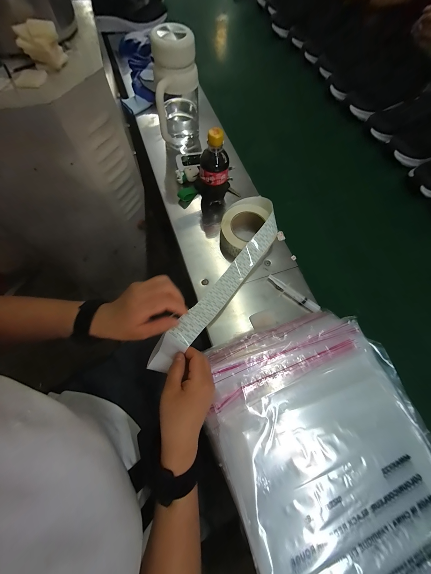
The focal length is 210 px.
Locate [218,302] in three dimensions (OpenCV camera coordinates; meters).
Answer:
(0.006, 0.029, 0.378)

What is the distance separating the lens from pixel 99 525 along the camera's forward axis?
179 millimetres

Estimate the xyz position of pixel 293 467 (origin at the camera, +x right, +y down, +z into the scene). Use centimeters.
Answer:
(10.8, 25.0, 28.7)

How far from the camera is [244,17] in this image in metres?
0.999

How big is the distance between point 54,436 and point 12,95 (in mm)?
551

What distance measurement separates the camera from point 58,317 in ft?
1.011

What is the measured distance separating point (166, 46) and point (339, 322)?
617mm

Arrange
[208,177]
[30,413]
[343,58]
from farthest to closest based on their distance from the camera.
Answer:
[343,58]
[208,177]
[30,413]

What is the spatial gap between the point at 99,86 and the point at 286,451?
0.722 m

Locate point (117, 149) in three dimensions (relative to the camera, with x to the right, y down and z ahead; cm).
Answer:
(-24.3, -34.1, 51.4)

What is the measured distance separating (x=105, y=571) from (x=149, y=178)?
84.8cm

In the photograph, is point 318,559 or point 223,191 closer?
point 318,559

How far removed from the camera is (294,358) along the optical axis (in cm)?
35.0

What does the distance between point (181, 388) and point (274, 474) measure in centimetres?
17.7

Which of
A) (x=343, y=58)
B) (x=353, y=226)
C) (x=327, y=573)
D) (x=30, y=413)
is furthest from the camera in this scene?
(x=343, y=58)

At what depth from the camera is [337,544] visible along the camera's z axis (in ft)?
0.854

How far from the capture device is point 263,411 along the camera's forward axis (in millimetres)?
316

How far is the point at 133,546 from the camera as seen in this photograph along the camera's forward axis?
190mm

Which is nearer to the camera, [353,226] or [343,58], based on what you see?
[353,226]

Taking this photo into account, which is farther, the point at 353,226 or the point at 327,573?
the point at 353,226

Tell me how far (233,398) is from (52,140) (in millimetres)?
591

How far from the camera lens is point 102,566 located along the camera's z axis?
166 millimetres

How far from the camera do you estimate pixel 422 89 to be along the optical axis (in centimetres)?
63.2
